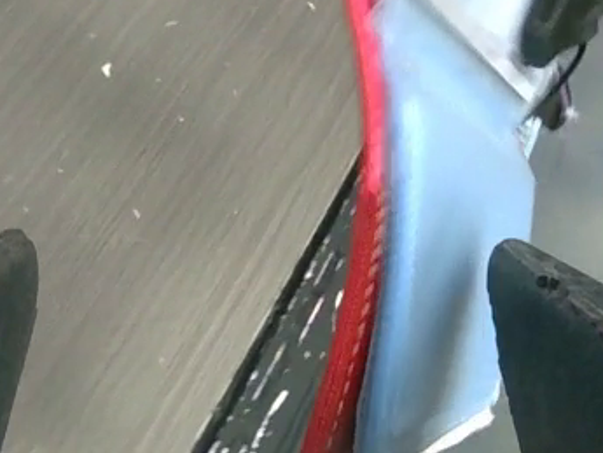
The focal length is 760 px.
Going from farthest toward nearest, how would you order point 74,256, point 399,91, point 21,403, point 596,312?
point 74,256 > point 21,403 > point 399,91 > point 596,312

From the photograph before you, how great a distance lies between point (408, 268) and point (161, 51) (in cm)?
45.4

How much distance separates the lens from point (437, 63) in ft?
0.47

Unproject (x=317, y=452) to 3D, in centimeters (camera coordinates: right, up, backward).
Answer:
(0.2, -3.7, -12.8)

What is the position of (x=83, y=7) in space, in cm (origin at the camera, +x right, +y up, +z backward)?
(-15.8, 15.8, -52.9)

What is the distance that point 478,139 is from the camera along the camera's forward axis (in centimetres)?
16.0

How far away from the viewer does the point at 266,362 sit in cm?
52.3

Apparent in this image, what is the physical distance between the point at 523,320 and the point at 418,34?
0.05 m

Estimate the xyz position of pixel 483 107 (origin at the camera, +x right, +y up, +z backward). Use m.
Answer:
(0.039, 0.026, -0.163)

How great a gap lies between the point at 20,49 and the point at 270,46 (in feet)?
0.62

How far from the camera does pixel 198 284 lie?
0.52 metres

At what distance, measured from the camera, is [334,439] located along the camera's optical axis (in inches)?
5.06

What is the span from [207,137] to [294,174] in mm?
72

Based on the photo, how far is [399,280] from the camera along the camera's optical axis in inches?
5.12

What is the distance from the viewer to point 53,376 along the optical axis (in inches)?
18.30

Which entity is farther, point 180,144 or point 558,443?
point 180,144

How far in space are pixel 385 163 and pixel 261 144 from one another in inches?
17.37

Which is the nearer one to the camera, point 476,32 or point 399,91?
point 399,91

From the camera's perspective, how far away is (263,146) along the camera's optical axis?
0.56m

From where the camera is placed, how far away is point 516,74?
0.18m

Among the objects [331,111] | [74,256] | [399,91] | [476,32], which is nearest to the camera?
[399,91]

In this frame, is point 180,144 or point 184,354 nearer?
point 184,354

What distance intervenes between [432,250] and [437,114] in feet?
0.08
